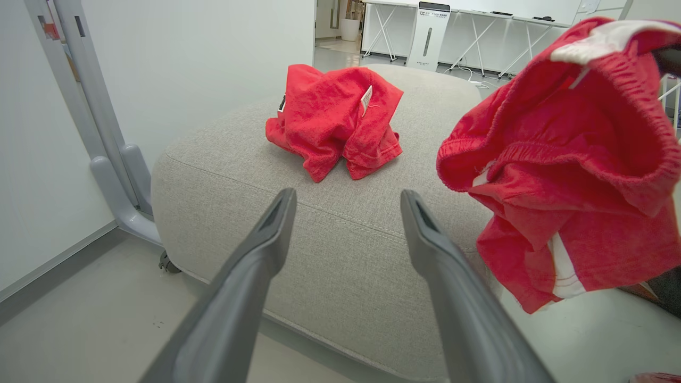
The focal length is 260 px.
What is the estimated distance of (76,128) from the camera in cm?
47.5

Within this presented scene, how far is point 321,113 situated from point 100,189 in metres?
0.555

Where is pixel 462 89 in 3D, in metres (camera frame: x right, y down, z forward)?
(0.392, -0.307, 0.838)

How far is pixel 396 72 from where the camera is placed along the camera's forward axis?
924 mm

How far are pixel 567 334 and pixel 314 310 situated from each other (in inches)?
21.30

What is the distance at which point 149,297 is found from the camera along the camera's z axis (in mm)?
525

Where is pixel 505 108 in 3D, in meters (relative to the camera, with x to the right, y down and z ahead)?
(0.101, -0.047, 0.158)

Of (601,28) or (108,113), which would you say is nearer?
(601,28)

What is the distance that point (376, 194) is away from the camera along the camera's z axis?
318 millimetres

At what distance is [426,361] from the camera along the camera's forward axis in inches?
12.50

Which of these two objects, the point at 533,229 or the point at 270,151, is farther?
the point at 270,151

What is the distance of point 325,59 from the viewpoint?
3319 mm

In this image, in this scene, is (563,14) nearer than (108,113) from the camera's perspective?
No

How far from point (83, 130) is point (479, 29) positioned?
376.6 centimetres

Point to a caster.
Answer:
(167, 263)

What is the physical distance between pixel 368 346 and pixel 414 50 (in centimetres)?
328.9

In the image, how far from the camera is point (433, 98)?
0.662m

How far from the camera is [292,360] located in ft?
1.493

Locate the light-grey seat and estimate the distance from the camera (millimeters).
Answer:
(341,250), 301 millimeters
